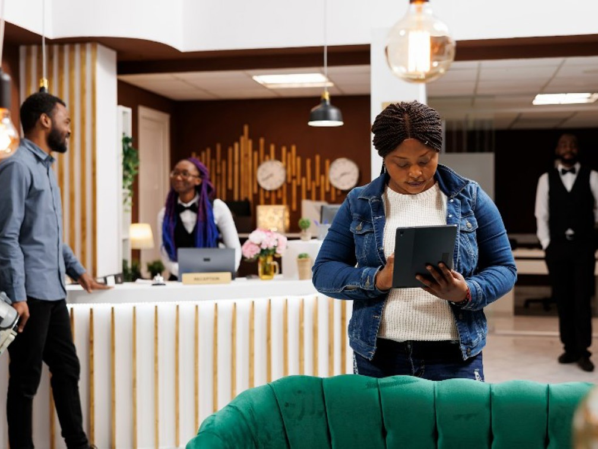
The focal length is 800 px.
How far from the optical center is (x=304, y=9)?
6.45 metres

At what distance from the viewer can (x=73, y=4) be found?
6.19 metres

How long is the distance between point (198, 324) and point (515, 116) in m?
8.77

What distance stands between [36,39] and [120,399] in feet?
11.0

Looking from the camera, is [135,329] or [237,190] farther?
[237,190]

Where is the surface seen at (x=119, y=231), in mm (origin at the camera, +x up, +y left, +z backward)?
(-61, 1543, -6850)

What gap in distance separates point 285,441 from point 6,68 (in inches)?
210

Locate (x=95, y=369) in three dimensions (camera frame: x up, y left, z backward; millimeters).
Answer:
(-820, 1150, -4508)

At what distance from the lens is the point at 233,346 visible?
4.60m

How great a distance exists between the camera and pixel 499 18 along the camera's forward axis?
247 inches

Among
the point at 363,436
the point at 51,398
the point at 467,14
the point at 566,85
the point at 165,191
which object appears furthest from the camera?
the point at 165,191

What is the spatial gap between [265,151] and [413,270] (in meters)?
8.89

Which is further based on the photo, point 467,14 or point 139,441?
point 467,14

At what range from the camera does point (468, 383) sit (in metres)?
2.16

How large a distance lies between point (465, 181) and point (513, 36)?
439cm

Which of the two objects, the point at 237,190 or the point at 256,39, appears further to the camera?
the point at 237,190

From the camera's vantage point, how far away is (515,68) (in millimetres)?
7828

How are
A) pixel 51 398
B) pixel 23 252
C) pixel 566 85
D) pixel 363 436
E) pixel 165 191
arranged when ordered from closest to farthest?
1. pixel 363 436
2. pixel 23 252
3. pixel 51 398
4. pixel 566 85
5. pixel 165 191

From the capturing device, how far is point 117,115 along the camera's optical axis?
6651 millimetres

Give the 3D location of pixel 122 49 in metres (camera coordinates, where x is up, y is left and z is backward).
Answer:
(1.52, 1.53, -6.92)

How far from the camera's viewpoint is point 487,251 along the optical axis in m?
2.32

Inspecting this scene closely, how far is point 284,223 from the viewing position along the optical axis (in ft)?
34.3

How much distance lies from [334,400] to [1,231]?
6.76 feet
